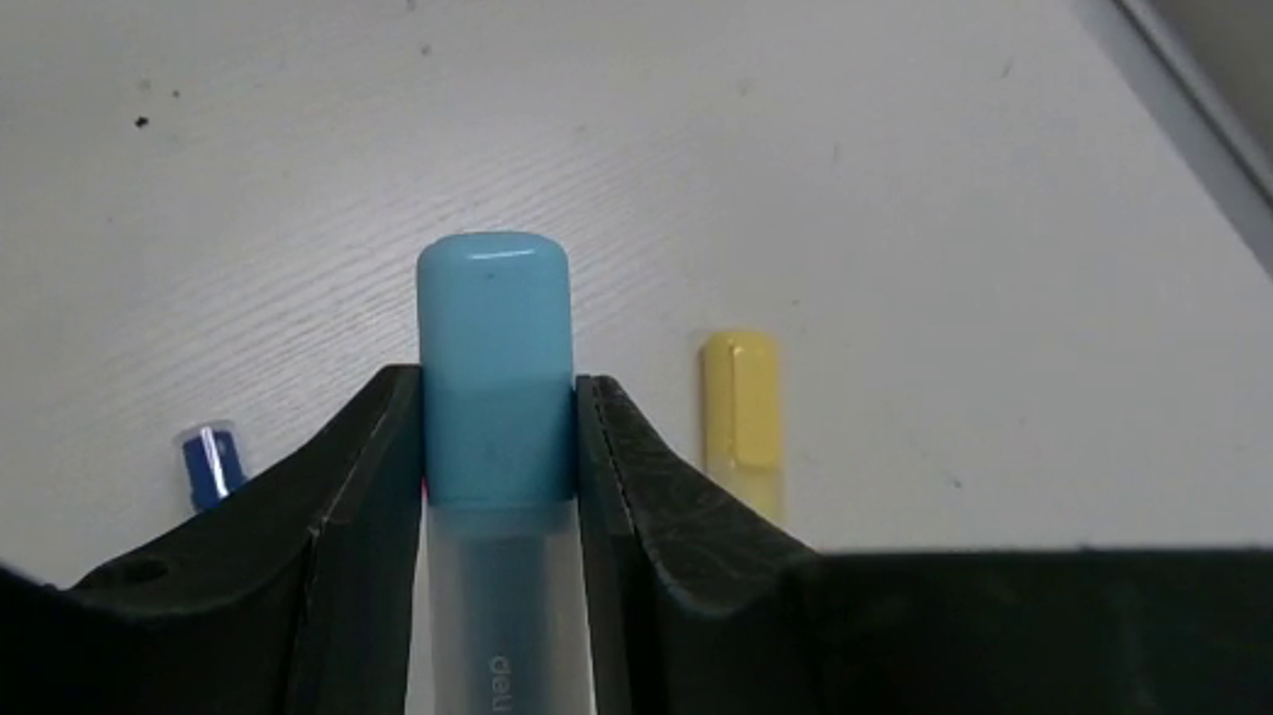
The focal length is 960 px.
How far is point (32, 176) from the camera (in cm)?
28.9
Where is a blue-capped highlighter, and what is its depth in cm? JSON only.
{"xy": [513, 677], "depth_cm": 13.7}
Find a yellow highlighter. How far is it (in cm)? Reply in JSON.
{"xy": [740, 359], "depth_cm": 30.6}
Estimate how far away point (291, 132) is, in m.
0.311
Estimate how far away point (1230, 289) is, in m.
0.375
